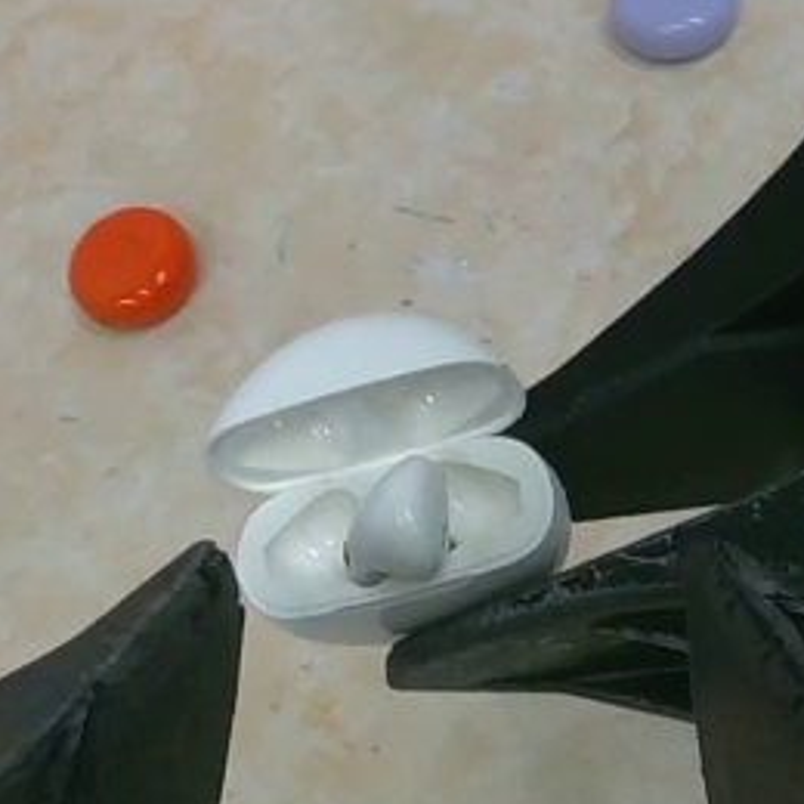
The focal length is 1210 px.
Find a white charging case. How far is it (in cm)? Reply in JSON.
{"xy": [363, 394], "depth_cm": 16.6}
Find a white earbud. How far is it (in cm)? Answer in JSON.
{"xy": [397, 539], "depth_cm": 16.4}
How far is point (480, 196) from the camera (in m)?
0.458
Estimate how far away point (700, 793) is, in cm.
34.9
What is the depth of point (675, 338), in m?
0.170
